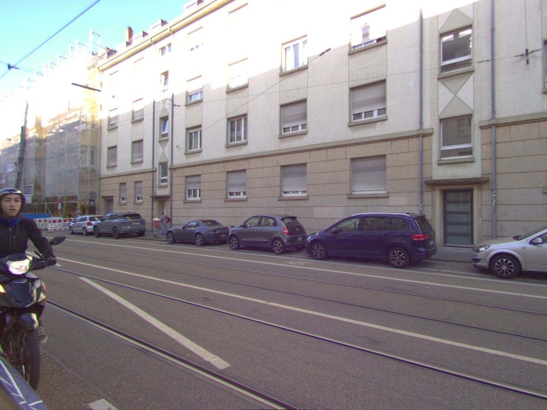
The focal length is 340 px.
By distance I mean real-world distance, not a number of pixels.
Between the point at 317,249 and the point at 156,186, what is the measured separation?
17.3m

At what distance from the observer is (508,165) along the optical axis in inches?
464

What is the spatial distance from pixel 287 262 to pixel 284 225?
2.74 meters

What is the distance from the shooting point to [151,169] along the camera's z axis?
84.5ft

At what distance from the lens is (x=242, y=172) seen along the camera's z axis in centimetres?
2021

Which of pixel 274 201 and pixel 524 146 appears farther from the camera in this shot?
pixel 274 201

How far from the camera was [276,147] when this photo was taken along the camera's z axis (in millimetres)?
18428

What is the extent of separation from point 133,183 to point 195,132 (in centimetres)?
799

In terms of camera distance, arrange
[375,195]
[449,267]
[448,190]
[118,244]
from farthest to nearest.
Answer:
[118,244] → [375,195] → [448,190] → [449,267]

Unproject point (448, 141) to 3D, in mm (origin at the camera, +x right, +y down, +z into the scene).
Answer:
(8410, -2943, 16256)

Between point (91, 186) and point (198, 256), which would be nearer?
point (198, 256)

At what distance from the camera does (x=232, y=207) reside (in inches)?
802

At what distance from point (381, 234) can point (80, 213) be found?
27682 mm

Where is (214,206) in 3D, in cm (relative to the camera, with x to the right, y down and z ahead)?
(-371, 10, 2146)

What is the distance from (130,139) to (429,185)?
23620mm

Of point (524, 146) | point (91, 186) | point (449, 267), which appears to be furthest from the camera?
point (91, 186)

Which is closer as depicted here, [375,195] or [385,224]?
[385,224]

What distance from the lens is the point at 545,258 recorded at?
26.5 ft

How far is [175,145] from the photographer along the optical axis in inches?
953

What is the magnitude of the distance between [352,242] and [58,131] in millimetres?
33110

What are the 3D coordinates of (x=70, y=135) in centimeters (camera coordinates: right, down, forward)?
(-1842, -610, 3123)

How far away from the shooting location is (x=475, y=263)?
30.4 feet

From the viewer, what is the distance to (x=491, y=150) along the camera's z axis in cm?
1213
